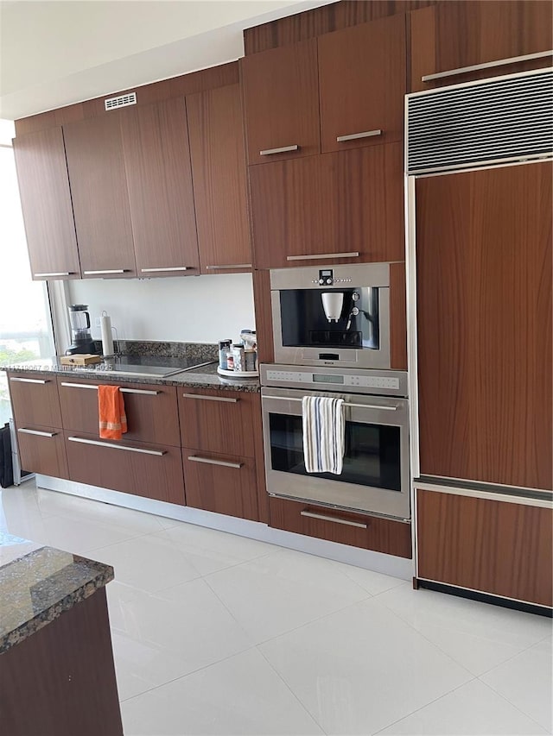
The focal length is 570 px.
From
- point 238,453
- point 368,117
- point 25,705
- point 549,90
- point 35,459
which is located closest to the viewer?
point 25,705

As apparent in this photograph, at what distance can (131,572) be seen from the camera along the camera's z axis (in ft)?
9.02

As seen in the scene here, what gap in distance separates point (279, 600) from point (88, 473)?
1666mm

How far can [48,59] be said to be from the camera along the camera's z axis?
3025 millimetres

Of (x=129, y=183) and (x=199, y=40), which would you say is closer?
(x=199, y=40)

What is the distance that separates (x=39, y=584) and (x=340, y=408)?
1.70 m

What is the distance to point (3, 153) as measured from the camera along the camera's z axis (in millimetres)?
4168

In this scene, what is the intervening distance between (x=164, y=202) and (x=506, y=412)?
2.13m

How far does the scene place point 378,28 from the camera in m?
2.20

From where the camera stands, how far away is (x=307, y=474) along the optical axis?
8.96 ft

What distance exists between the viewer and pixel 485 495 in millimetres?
2229

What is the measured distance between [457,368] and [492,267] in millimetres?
405

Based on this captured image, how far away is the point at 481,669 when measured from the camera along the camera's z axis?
1.98 m

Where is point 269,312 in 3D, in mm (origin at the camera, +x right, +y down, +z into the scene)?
(-35, -261, 2695)

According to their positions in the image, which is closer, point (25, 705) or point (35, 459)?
point (25, 705)

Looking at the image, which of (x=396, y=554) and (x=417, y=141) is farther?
(x=396, y=554)

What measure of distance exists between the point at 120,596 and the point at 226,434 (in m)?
0.90

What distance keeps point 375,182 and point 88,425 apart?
7.34 ft

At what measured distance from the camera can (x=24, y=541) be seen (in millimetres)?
1172

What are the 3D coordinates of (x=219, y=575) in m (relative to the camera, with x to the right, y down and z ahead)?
(-0.26, 0.97, 2.68)

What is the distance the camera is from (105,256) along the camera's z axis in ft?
11.6

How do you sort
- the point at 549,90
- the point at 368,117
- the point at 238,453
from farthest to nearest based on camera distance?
the point at 238,453
the point at 368,117
the point at 549,90

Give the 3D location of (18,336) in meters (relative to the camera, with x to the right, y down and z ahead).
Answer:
(-1.94, -0.23, 4.31)
